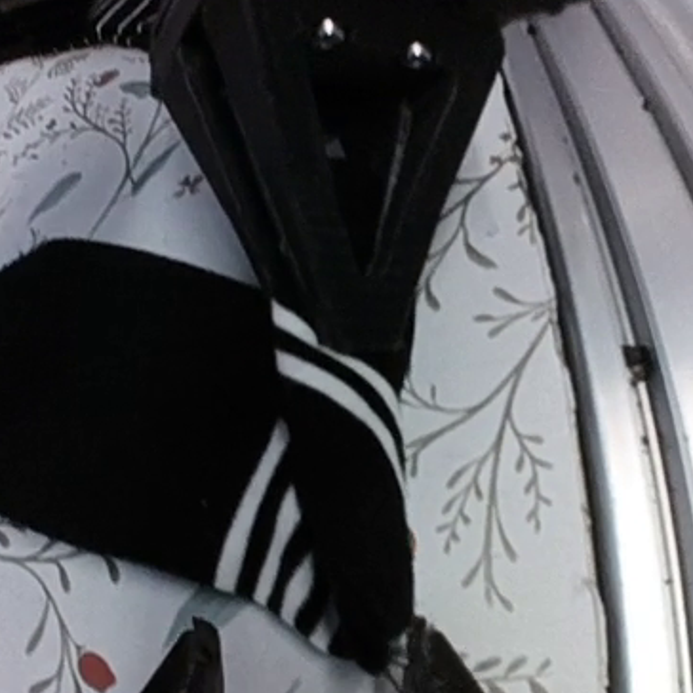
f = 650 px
**Question:** Please estimate how far the sock located at (120,398) lies ahead of the gripper tips along its pointing axis. Use millimeters. Number only.
**Answer:** 65

**Question:** The sock located at (120,398) is the target. How far do I shift sideways and vertically to align? Use millimeters.
**Answer:** 45 left; 8 up

